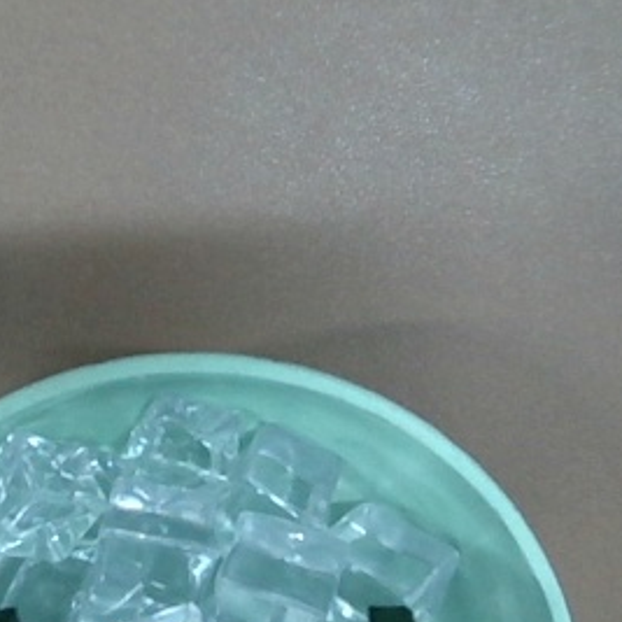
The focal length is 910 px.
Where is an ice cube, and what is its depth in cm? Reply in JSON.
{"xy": [38, 492], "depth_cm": 17.6}
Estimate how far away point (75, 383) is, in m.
0.155
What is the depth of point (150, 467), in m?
0.177
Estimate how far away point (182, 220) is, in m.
0.194
